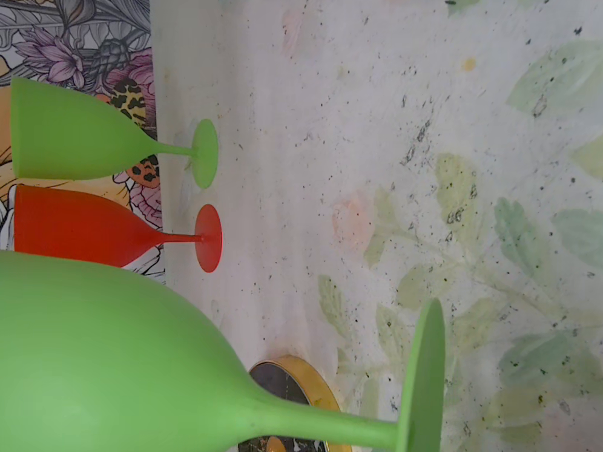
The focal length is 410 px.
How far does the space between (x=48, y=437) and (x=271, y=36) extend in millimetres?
366

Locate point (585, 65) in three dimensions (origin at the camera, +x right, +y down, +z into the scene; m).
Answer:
(0.128, -0.069, 0.167)

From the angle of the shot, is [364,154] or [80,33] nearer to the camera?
[364,154]

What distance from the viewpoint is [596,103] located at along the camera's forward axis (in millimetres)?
162

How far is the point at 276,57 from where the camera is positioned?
15.59 inches

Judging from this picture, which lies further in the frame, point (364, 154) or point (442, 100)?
point (364, 154)

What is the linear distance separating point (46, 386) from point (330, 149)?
0.252 m

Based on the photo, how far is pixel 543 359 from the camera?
176mm

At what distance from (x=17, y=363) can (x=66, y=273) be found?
23 millimetres

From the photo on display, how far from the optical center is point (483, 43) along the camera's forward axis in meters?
0.213

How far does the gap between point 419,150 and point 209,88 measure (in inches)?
13.28

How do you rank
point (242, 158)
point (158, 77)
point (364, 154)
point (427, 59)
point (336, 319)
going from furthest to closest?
point (158, 77) > point (242, 158) > point (336, 319) > point (364, 154) > point (427, 59)

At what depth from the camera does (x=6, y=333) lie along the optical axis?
109 millimetres

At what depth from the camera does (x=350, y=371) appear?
30.0 cm

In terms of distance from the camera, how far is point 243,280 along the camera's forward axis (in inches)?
17.55

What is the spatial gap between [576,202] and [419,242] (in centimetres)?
9.7

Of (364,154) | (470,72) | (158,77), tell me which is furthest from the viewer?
(158,77)

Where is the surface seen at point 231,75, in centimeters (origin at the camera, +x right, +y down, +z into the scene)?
(-6.6, -14.6, 47.3)

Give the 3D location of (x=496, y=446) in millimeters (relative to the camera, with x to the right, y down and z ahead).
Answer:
(104, 112, 196)

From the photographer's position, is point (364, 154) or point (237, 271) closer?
point (364, 154)

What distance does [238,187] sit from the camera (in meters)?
0.457

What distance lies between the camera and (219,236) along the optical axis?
0.494m

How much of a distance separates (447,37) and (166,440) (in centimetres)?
23.1
